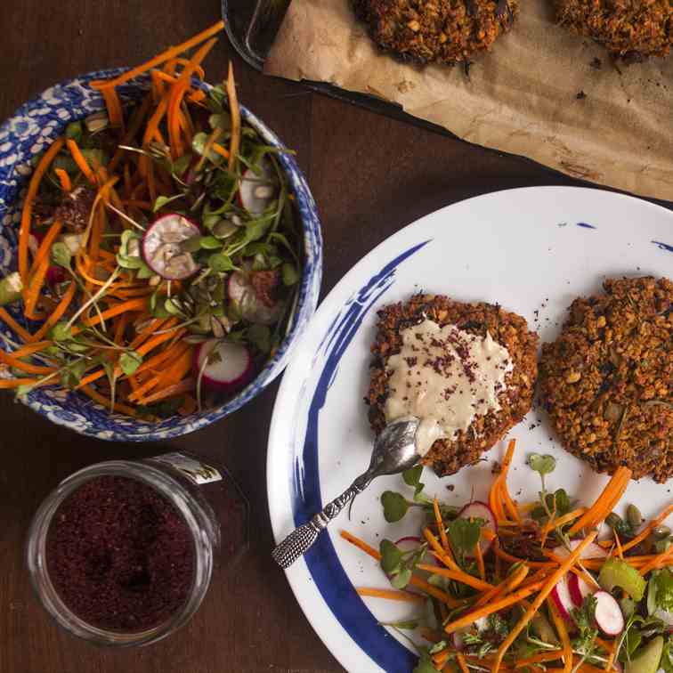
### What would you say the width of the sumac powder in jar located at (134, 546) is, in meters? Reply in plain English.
The physical width of the sumac powder in jar located at (134, 546) comes out to 0.076 m.

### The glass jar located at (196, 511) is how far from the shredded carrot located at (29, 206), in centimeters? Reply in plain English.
Straight-line distance, the shredded carrot located at (29, 206) to the glass jar located at (196, 511): 14.3 cm.

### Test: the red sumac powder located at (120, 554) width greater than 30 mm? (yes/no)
yes

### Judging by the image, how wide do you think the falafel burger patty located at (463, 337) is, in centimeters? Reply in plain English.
From the image, the width of the falafel burger patty located at (463, 337) is estimated at 8.1 cm.

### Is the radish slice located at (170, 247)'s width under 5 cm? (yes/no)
yes

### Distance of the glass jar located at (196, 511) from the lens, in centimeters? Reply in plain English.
Along the camera's viewing axis, the glass jar located at (196, 511) is 47.0 cm out.

